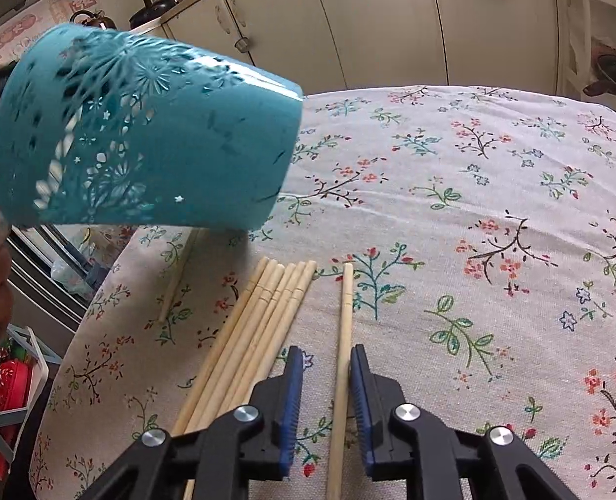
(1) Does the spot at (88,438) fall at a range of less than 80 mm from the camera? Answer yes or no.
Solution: no
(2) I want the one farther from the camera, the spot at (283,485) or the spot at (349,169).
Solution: The spot at (349,169) is further.
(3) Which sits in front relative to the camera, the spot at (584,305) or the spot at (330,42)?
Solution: The spot at (584,305), it seems.
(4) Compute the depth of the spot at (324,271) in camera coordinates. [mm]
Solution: Roughly 153 mm.
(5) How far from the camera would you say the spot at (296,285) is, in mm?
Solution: Around 149 mm.
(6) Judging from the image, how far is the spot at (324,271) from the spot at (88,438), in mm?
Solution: Around 178 mm.
